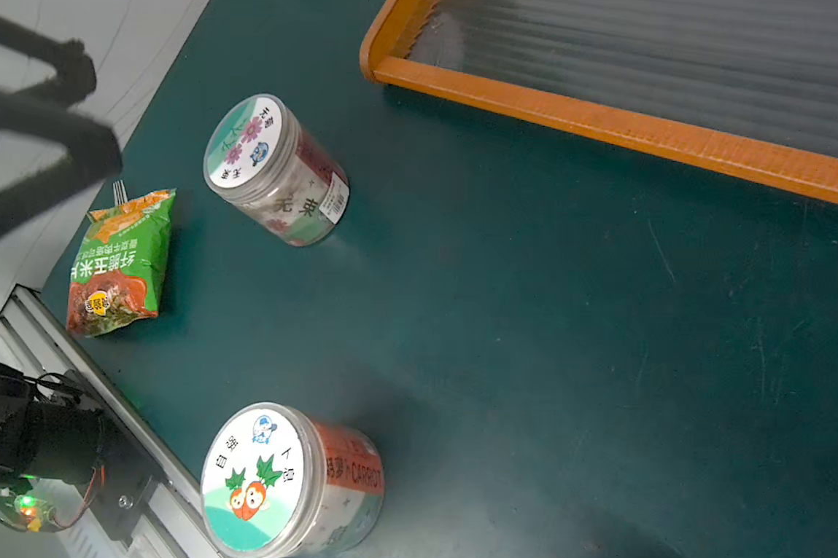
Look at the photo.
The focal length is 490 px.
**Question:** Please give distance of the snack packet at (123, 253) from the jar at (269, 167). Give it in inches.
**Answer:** 9.2 inches

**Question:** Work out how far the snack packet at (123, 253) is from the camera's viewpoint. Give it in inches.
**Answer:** 19.6 inches

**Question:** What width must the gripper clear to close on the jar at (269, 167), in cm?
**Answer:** 7.8 centimeters

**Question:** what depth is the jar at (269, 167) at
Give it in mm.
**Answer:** 365 millimeters

